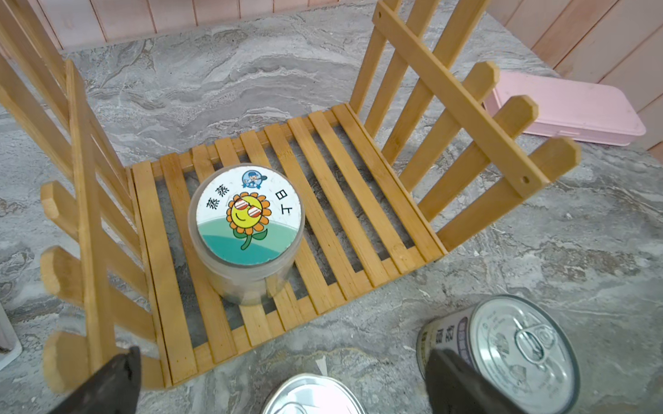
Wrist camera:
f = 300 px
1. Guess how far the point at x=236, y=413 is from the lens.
9.7 in
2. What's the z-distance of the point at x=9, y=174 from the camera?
11.1 in
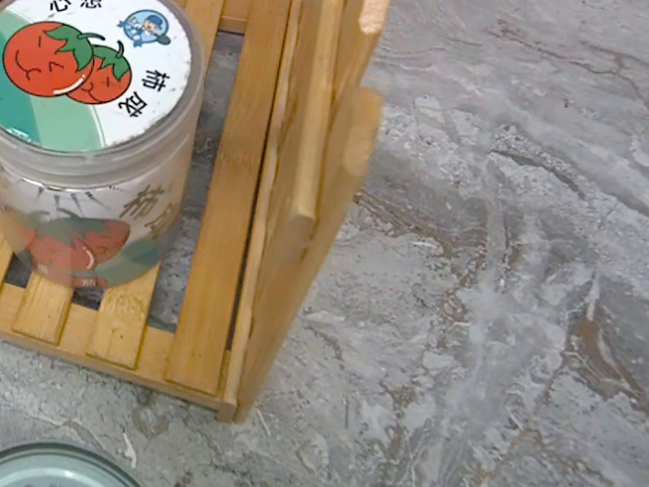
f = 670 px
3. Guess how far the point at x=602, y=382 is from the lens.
13.1 in
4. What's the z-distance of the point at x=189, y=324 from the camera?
10.7 in
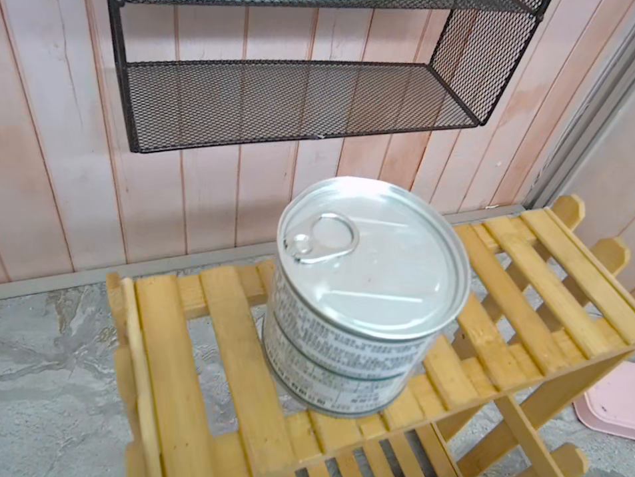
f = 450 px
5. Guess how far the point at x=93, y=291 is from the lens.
20.6 in
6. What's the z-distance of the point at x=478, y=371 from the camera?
8.7 in
